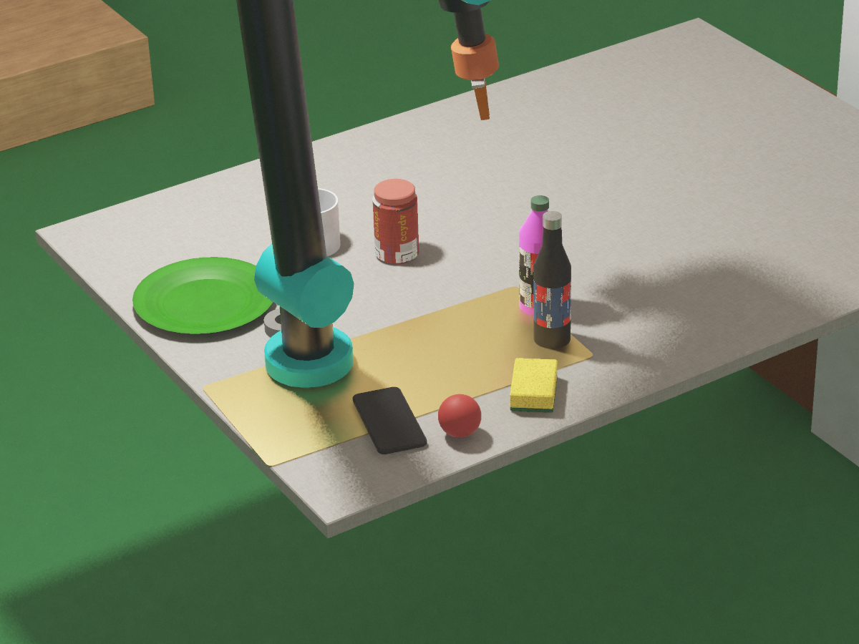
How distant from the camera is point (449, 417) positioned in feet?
11.59

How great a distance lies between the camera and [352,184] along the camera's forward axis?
4235 millimetres

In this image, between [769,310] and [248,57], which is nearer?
[248,57]

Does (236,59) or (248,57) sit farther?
(236,59)

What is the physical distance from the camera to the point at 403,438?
3556 mm

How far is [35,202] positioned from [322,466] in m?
2.69

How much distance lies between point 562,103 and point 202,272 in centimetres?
87.8

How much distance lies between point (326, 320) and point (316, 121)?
2.76m

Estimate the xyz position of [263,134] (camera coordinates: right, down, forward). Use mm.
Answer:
(-246, -279, 3467)

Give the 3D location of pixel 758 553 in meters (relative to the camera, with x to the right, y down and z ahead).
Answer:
(0.667, 0.470, 4.741)

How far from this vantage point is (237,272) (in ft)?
13.03

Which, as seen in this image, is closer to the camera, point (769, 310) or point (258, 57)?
point (258, 57)

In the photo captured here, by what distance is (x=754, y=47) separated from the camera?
261.88 inches

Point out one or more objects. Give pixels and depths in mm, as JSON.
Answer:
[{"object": "bottle", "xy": [552, 287], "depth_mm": 3703}, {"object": "jar", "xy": [395, 221], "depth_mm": 3948}]

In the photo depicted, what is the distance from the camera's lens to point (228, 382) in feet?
12.17

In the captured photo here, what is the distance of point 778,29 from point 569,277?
322.6 centimetres

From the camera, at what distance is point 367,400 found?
3.64 m

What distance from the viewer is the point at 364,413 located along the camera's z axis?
11.856ft
